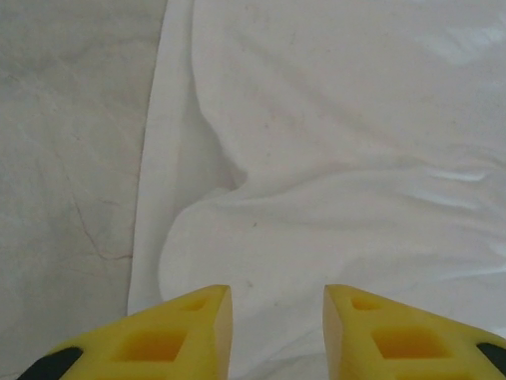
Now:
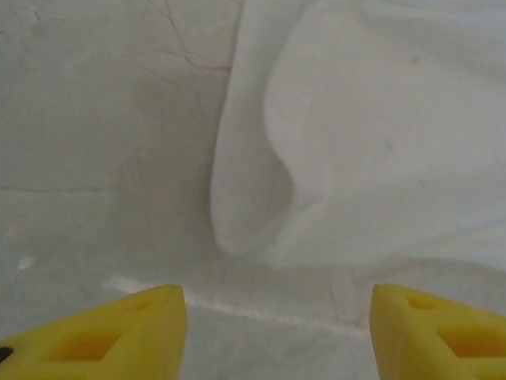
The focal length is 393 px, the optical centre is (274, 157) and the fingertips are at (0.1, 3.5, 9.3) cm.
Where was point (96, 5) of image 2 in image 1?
[30, 232]
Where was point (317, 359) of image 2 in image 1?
out of view
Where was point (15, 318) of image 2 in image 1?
out of view
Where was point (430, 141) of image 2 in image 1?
[276, 275]
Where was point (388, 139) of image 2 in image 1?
[248, 280]
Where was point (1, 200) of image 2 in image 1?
out of view
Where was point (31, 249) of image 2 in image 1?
out of view
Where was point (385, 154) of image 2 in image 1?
[248, 290]
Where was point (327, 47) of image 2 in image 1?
[196, 230]
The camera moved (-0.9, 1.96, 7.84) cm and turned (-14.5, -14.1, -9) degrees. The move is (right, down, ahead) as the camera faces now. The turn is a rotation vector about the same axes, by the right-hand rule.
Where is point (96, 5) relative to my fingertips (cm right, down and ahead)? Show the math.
In image 1: (30, 232)
Lens distortion: small
Without the rotation = (30, 232) rotated by (14.5, 14.1, 9) degrees = (149, 101)
Shift in y = 101 − 5 = 96 px
Pixels from centre = 101 − 157 = -56 px
Depth = (focal length × move down − pixels from centre × move ahead) ÷ shift = (393 × 1.96 − (-56) × 7.84) ÷ 96 = (770.28 − (-439.04)) ÷ 96 = 1209.32 ÷ 96 = 12.6 cm
Right of the camera = (x − centre x) × depth ÷ focal length = (96 − 274) × 12.6 ÷ 393 = -5.7 cm
Down from the camera = (y − centre y) × depth ÷ focal length = (5 − 157) × 12.6 ÷ 393 = -4.9 cm
From the fingertips = (right, down, depth) − fingertips = (-5.7, -4.9, 12.6) − (0.1, 3.5, 9.3) = (-5.8, -8.4, 3.3) cm
Is that point where the fingertips would close? no
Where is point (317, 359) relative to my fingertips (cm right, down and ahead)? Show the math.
In image 1: out of view, so can't triangulate
Depth ≈ 15.6 cm
Right of the camera = (x − centre x) × depth ÷ focal length = (317 − 274) × 15.6 ÷ 393 = 1.7 cm
Down from the camera = (y − centre y) × depth ÷ focal length = (359 − 157) × 15.6 ÷ 393 = 8.0 cm
From the fingertips = (right, down, depth) − fingertips = (1.7, 8.0, 15.6) − (0.1, 3.5, 9.3) = (1.6, 4.5, 6.3) cm
Is that point where the fingertips would close? no
